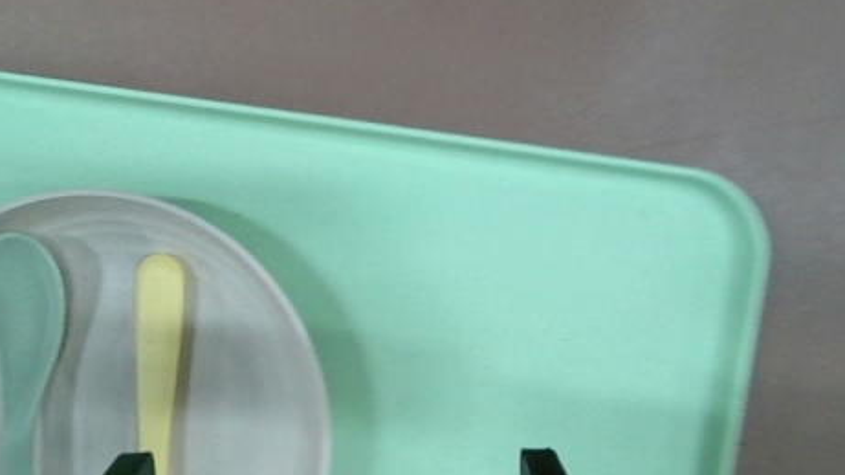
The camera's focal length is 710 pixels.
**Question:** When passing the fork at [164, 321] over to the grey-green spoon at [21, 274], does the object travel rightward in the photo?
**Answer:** No.

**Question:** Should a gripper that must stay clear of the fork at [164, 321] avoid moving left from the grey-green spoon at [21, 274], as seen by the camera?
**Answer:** No.

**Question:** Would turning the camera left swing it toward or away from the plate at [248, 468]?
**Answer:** Toward.

